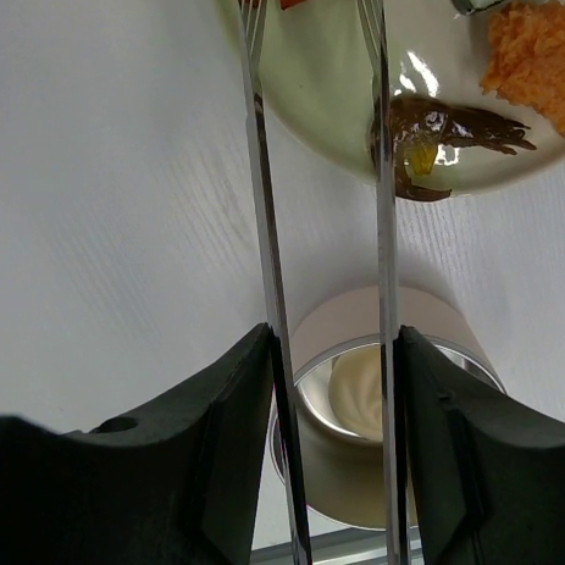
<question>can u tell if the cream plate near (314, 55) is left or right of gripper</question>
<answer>Left</answer>
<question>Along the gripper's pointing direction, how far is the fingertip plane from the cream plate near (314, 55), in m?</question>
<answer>0.13 meters</answer>
